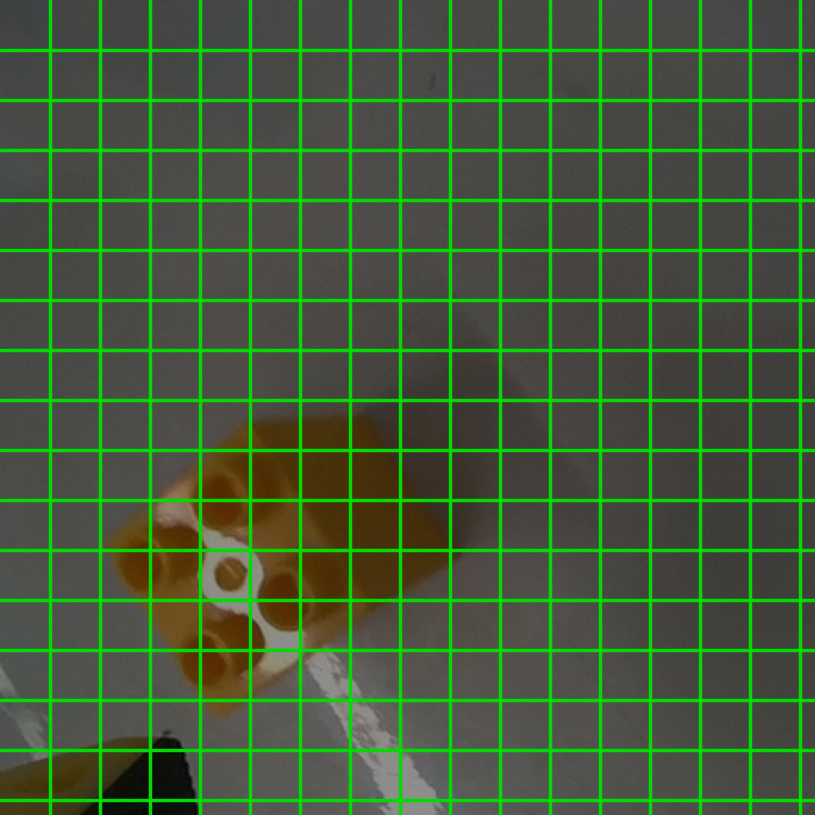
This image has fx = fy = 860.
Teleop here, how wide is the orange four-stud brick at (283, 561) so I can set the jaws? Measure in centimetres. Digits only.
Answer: 3.1
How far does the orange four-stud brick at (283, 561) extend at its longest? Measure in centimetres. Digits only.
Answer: 4.7
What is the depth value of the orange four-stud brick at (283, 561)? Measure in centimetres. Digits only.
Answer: 11.5
